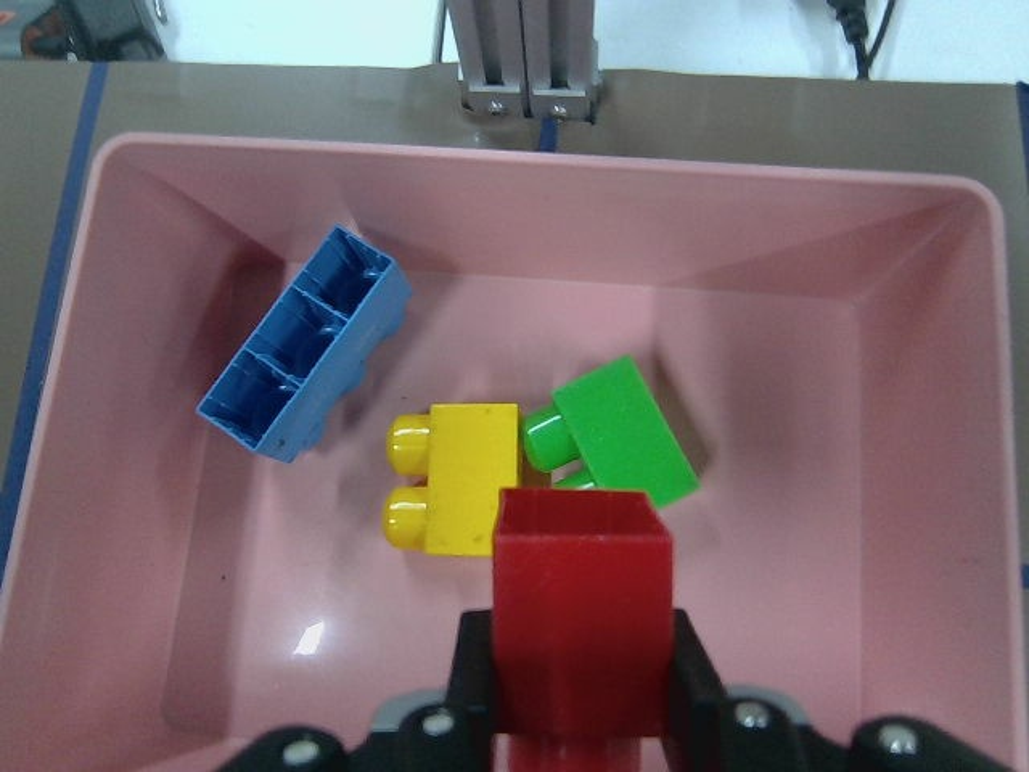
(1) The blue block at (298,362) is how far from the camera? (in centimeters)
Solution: 33 cm
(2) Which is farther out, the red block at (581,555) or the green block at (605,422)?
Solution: the green block
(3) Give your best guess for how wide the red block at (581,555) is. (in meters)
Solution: 0.03 m
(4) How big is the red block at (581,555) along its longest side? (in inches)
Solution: 2 in
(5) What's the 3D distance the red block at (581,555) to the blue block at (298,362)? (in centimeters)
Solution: 24 cm
